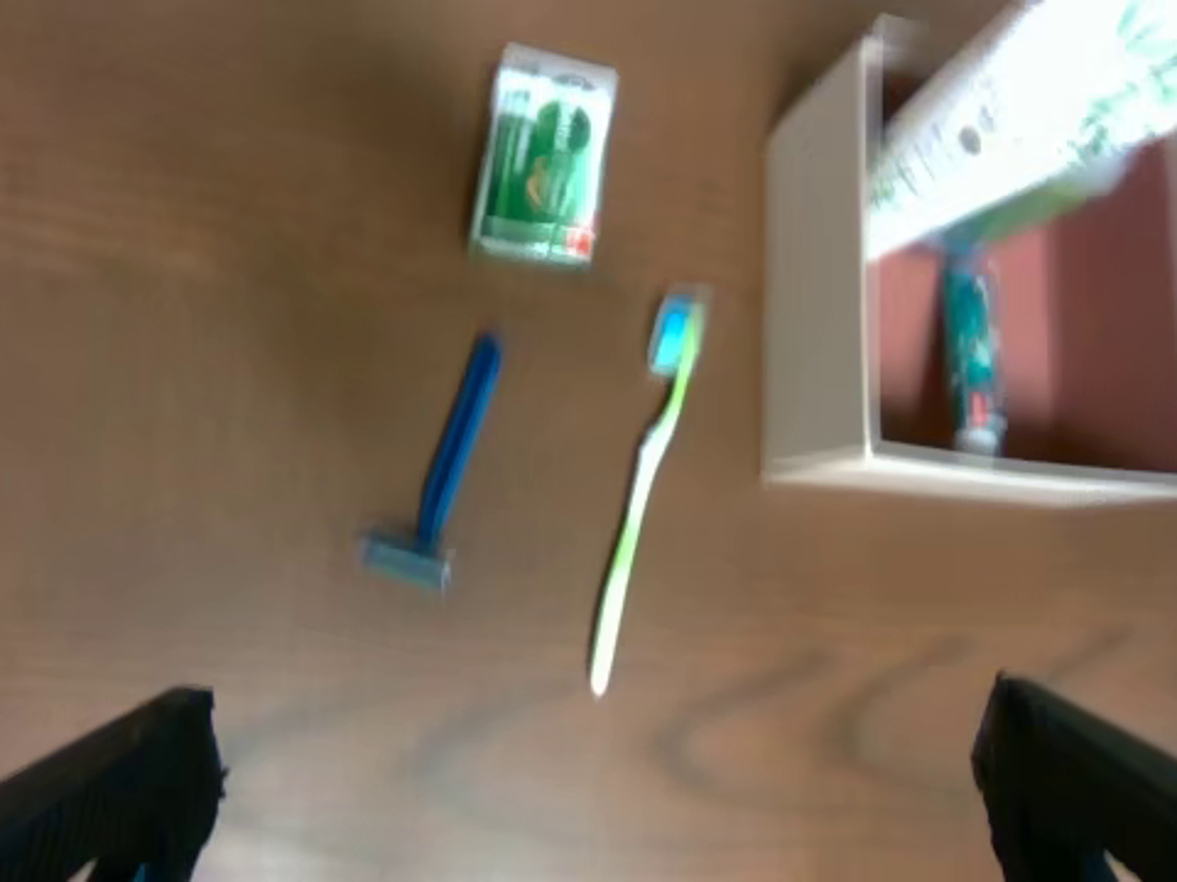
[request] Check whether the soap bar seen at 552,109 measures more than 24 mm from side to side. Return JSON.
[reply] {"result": true}
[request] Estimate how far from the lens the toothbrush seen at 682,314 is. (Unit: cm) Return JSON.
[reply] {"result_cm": 40.2}
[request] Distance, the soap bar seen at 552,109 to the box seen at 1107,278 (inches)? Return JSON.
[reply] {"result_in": 12.4}
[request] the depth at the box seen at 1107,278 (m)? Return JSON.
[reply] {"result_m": 0.432}
